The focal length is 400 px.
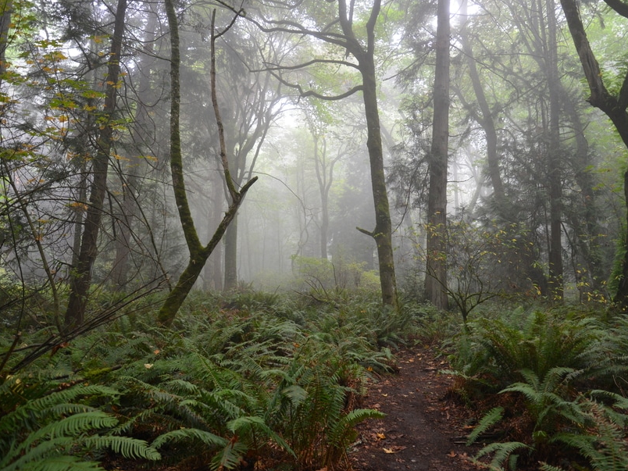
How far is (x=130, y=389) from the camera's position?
10.8 feet

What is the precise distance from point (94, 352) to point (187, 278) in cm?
148

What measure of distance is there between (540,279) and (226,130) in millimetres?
15076

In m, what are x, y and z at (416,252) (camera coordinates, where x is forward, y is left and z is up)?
(12.10, -3.19, -0.52)

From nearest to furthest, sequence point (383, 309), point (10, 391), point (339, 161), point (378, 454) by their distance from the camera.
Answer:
point (10, 391) < point (378, 454) < point (383, 309) < point (339, 161)

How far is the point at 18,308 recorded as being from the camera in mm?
7234

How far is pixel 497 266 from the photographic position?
48.8 feet

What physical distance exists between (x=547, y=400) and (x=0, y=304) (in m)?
8.46

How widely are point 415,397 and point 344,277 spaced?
14980 millimetres

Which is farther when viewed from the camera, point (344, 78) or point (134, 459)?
point (344, 78)

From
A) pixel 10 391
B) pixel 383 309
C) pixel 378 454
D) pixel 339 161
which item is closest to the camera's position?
pixel 10 391

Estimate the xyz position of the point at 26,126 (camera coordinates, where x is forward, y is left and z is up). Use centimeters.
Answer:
(605, 424, 163)

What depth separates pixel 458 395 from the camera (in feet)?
15.1

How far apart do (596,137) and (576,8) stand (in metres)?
14.9

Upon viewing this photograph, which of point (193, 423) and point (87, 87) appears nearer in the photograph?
point (193, 423)

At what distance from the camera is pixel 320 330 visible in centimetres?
690

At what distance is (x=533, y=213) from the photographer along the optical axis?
13424 millimetres

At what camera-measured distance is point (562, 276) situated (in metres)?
12.8

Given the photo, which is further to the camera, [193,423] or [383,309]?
[383,309]

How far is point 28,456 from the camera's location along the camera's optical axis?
77.3 inches

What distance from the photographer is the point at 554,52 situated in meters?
14.2

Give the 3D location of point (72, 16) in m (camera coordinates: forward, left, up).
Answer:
(7.37, 4.40, 4.00)

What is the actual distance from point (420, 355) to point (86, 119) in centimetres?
712
